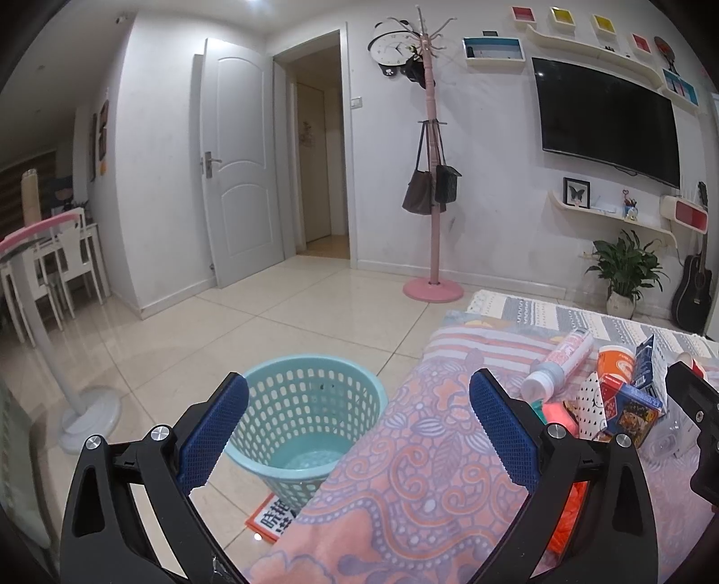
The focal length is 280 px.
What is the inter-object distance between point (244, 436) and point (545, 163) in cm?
185.4

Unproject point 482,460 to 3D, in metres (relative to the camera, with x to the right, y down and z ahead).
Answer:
(0.117, 0.156, 0.212)

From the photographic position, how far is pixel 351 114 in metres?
1.693

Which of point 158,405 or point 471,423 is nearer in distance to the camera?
point 471,423

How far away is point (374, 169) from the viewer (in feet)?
5.860

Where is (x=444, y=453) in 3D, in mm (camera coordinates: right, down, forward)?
(81, 151, 228)

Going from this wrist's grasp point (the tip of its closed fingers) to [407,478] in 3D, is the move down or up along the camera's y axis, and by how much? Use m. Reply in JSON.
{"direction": "down", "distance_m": 0.126}

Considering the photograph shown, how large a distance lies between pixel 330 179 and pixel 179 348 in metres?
2.860

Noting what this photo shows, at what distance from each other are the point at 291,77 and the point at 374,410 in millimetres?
3003

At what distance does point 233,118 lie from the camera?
1.642 meters

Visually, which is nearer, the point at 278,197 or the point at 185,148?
the point at 185,148

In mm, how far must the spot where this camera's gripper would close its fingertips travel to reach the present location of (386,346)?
1033

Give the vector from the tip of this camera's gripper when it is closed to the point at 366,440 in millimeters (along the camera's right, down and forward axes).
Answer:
(7, 115, 133)

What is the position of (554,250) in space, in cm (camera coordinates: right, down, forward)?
(120.1, -28.6, 139.0)

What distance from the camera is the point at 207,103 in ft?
4.600

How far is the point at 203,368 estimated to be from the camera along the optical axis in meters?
1.003

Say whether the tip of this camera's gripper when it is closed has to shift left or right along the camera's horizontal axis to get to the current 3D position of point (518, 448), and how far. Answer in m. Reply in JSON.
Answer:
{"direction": "right", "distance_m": 0.048}

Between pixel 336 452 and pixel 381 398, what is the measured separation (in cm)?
24.6

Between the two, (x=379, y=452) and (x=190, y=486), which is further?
(x=379, y=452)

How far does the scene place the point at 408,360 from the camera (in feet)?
3.393

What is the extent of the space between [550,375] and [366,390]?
0.298 meters

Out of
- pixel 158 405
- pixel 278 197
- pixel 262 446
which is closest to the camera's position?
pixel 262 446

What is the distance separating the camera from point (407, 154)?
5.364 ft

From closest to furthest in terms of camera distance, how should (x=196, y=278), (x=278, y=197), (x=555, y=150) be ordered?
(x=555, y=150) → (x=196, y=278) → (x=278, y=197)

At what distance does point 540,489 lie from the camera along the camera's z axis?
42mm

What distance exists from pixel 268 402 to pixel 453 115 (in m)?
1.785

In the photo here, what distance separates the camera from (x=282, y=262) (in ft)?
8.064
